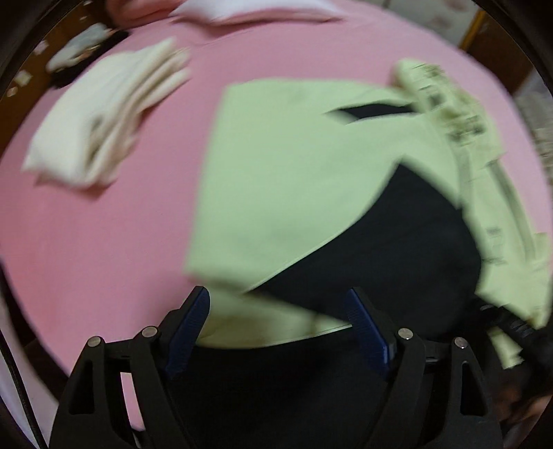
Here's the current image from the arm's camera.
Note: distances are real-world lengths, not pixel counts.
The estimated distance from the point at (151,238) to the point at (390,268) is 205 millimeters.
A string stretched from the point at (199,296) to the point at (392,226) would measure 154 millimeters.
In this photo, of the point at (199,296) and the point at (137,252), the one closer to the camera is the point at (199,296).
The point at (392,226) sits 161 millimeters from the camera.
